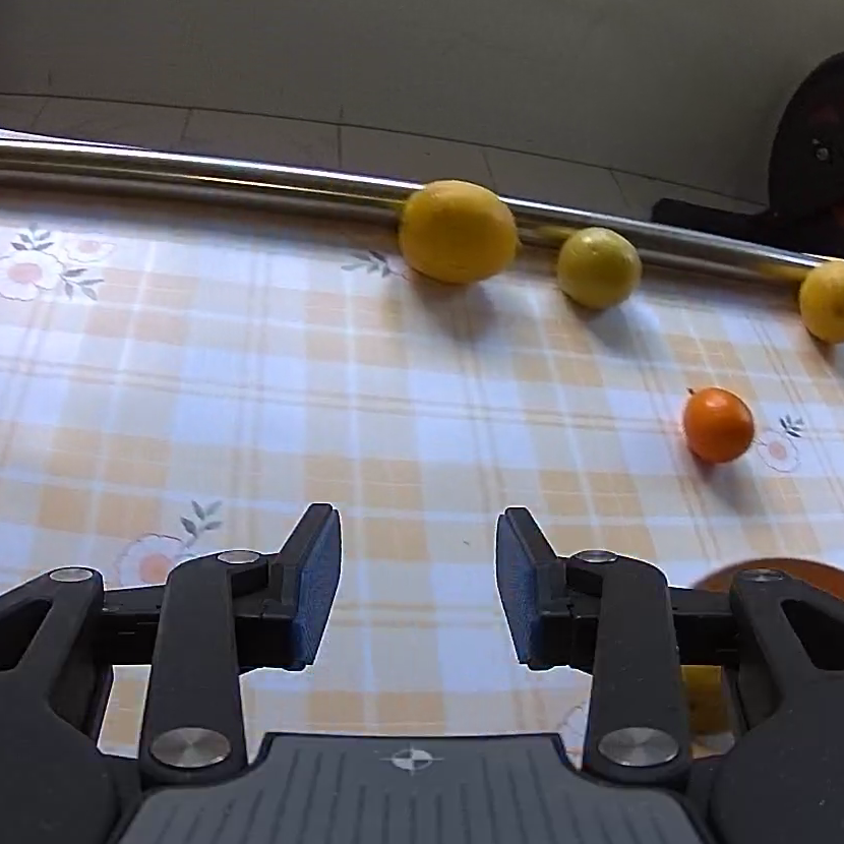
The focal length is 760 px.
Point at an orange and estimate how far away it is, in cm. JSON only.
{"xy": [719, 429], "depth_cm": 35.1}
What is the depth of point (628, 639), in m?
0.08
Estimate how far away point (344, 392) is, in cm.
34.8
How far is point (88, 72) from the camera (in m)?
1.32
